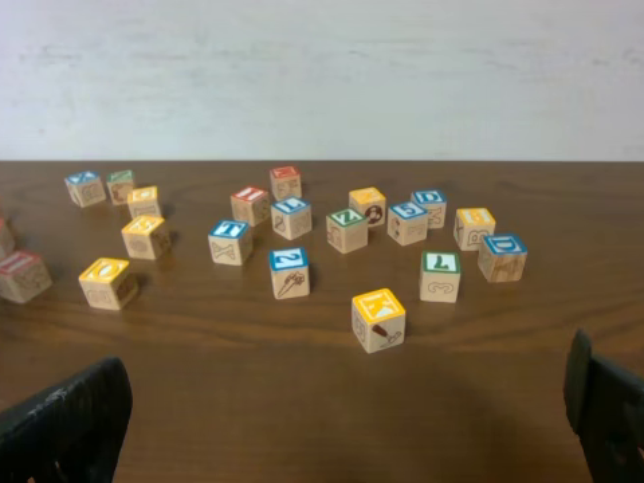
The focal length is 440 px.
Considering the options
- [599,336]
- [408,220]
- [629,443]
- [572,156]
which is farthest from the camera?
[572,156]

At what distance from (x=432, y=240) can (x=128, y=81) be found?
1.468ft

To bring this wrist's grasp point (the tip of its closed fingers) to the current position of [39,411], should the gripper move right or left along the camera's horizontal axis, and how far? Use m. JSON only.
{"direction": "left", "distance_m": 0.051}

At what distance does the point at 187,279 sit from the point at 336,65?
1.073 ft

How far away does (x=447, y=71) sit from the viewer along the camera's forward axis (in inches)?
21.12

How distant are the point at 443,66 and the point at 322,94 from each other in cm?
15.6

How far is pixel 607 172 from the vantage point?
55.0 cm

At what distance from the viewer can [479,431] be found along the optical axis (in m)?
0.257

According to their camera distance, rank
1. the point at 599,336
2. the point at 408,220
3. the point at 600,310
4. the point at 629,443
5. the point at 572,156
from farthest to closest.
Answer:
the point at 572,156 → the point at 408,220 → the point at 600,310 → the point at 599,336 → the point at 629,443

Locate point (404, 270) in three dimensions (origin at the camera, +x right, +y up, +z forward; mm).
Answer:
(75, -26, 393)

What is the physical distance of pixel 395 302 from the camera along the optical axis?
311 mm

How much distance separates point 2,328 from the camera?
35.4 centimetres

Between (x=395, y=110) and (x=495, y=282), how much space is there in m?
0.293

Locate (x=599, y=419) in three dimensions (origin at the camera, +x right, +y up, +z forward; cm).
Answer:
(5.5, -3.5, 8.3)

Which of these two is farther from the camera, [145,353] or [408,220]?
[408,220]

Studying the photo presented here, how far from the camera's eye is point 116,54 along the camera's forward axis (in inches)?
22.18

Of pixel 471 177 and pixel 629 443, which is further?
pixel 471 177

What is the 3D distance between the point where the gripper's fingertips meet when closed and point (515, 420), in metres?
0.216

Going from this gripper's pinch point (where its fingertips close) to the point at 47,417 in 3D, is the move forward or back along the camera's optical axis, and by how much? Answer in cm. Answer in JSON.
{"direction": "back", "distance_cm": 2.2}

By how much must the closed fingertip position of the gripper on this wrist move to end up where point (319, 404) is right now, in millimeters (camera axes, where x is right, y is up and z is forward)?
(-6, -70, 185)

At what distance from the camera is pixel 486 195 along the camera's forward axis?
20.00 inches

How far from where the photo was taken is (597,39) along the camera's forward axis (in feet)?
1.640

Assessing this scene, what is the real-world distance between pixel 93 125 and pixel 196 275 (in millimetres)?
358

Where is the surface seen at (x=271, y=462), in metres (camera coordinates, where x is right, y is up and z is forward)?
(-0.028, -0.126, 0.249)

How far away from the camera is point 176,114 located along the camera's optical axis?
0.600 meters

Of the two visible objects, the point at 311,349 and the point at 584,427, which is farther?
the point at 311,349

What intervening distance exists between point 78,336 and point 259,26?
399mm
